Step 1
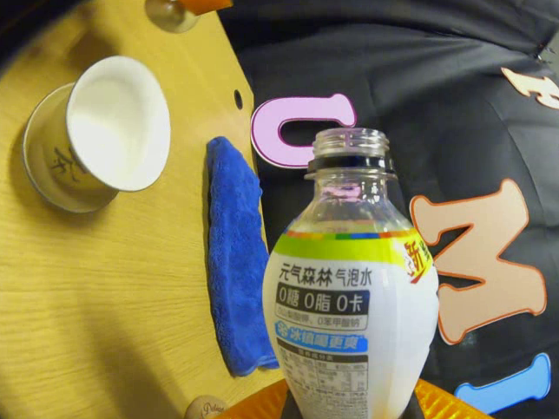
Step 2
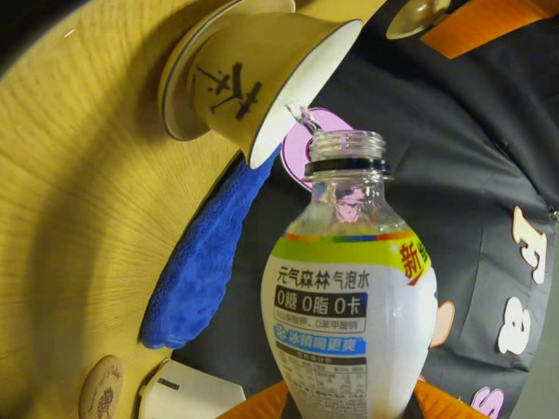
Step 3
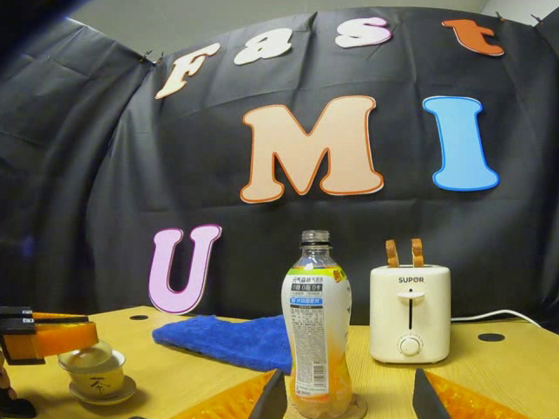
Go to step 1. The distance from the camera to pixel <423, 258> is 7.5 cm.
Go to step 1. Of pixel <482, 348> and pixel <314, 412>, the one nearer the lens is pixel <314, 412>.
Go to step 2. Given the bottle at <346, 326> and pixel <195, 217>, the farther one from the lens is pixel <195, 217>.
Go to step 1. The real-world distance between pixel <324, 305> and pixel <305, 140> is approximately 84.8 cm.
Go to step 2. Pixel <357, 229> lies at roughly 7.9 cm from the camera.
